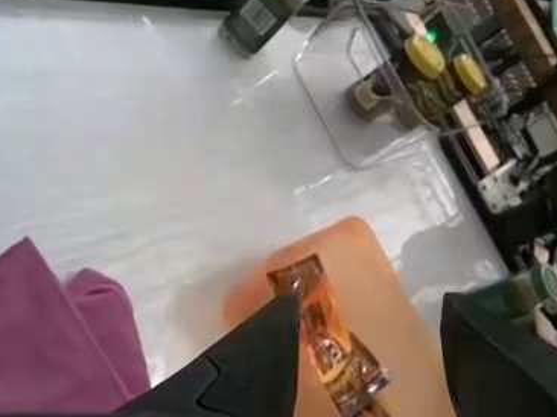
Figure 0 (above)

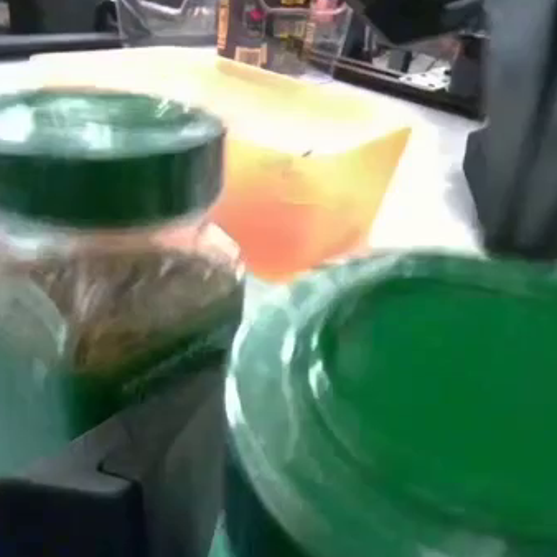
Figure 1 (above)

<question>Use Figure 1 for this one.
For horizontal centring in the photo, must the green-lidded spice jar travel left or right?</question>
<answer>Right</answer>
